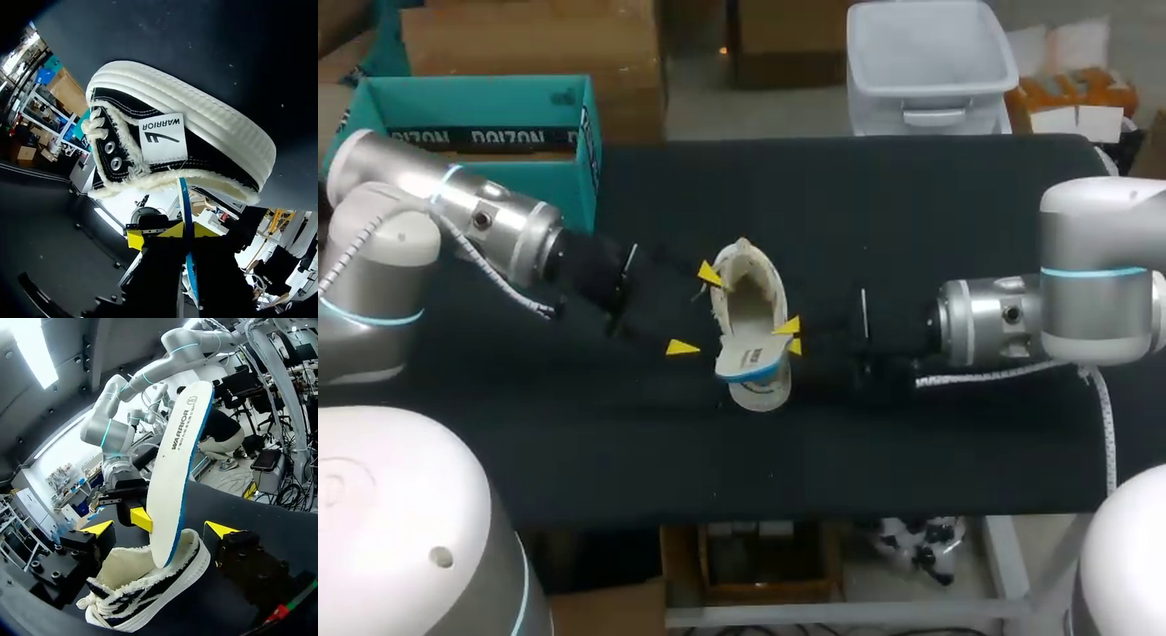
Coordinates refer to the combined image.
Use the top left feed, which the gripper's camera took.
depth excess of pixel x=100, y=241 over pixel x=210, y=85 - 8.4 feet
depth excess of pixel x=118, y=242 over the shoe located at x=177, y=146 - 8.8 feet
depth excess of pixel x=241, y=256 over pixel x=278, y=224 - 1.8 feet
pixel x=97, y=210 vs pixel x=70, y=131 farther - pixel x=97, y=210
